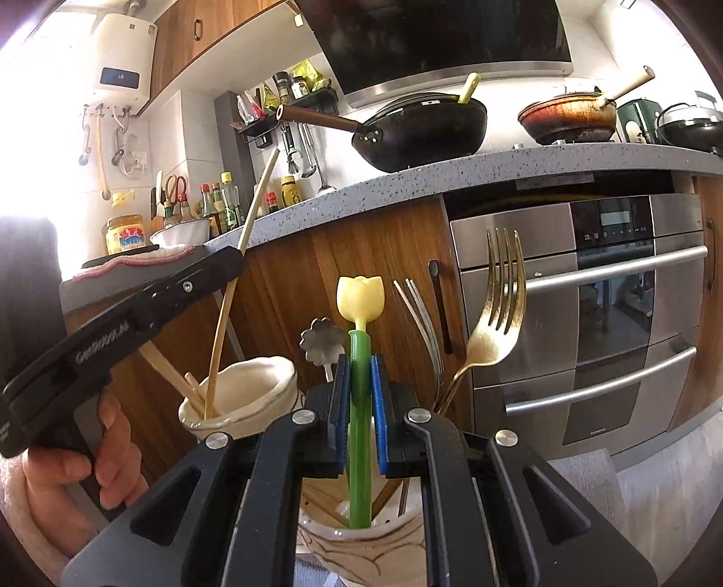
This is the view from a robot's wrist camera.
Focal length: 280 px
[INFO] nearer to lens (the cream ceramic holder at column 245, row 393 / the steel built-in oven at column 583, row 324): The cream ceramic holder
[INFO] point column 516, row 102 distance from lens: 70 cm
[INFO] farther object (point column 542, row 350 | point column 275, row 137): Point column 275, row 137
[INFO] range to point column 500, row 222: 36 cm
